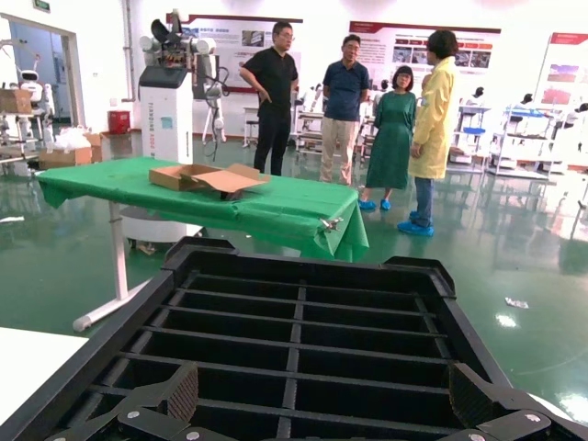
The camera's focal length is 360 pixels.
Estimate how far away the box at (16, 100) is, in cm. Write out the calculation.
Actual size ≈ 24.9 cm
Edges: (16, 89), (16, 113)
Apparent size = 113 - 89 = 24 px
Depth = focal length × actual size / apparent size = 360 × 24.9 / 24 = 373.5 cm
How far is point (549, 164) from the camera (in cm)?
586.1
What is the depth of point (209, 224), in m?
1.18
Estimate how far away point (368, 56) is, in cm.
630.7
